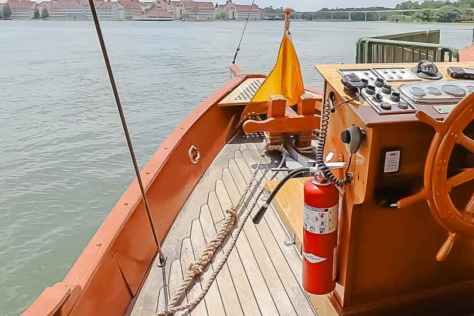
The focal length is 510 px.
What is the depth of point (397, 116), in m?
1.825
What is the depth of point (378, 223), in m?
1.980
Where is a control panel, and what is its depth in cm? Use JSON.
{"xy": [410, 88], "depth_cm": 198.0}
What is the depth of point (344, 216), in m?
2.019
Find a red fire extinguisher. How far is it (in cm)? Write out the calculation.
Position in the image: (319, 235)
Edges: (317, 294), (320, 176)
Span in pixels = sqrt((320 - 317)**2 + (294 - 176)**2) = 118 px
Physical span ~ 46.3 cm
Depth = focal length * physical span / span in pixels = 510 * 46.3 / 118 = 200.1 cm
